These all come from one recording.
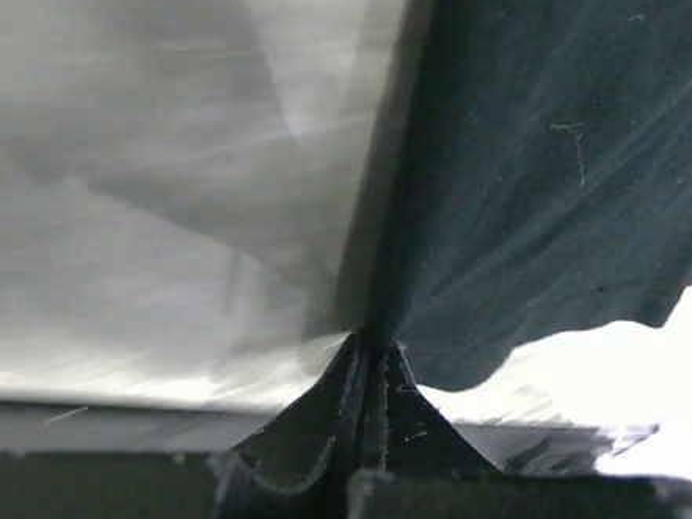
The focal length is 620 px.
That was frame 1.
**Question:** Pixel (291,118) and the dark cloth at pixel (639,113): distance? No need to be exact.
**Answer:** about 7 cm

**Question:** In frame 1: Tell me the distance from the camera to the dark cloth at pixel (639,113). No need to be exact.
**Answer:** about 12 cm

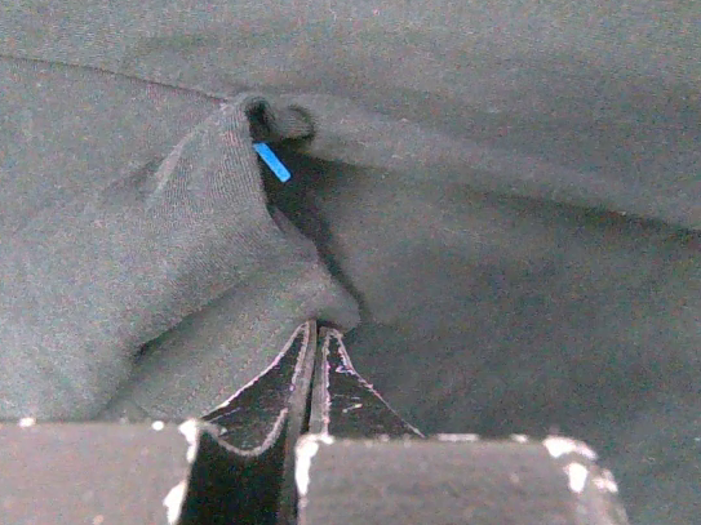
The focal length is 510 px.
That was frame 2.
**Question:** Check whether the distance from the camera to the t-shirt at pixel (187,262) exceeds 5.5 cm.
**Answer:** yep

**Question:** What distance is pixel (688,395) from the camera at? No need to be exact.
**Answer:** about 14 cm

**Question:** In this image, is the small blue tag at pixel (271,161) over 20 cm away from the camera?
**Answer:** nope

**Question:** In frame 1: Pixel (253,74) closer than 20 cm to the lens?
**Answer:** yep

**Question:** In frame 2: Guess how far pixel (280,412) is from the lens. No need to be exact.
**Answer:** about 8 cm

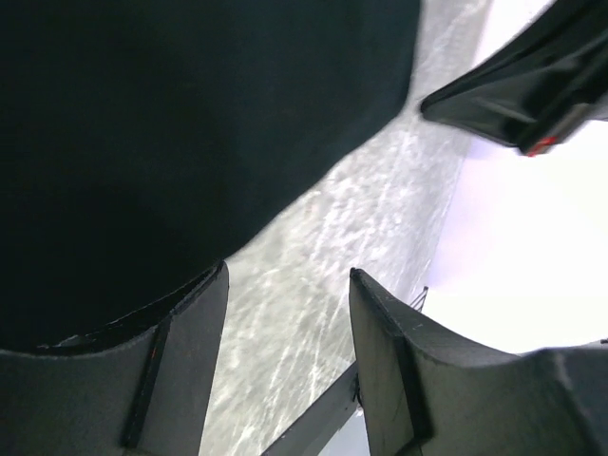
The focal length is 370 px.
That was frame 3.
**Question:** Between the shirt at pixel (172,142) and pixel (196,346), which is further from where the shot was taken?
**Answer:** the shirt at pixel (172,142)

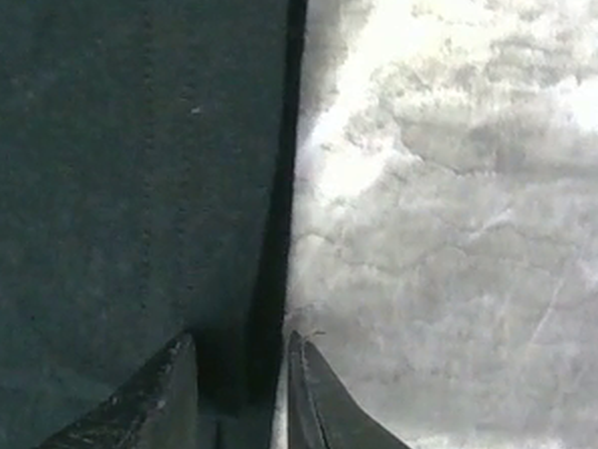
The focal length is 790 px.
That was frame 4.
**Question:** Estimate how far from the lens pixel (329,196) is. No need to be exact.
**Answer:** about 14 cm

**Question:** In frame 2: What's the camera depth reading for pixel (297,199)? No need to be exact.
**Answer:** about 14 cm

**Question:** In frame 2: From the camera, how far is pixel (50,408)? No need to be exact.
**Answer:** about 14 cm

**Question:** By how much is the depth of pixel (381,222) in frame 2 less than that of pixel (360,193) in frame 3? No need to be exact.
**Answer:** 21 cm

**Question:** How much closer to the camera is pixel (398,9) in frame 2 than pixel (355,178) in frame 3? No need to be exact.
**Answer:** 20 cm

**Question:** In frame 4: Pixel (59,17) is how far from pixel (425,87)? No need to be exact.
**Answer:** about 6 cm

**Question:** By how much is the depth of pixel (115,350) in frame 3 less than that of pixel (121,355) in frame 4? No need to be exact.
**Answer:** 9 cm

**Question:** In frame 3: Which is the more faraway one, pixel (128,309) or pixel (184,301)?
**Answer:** pixel (128,309)

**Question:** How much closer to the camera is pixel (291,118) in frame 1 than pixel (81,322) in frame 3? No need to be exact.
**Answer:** 3 cm

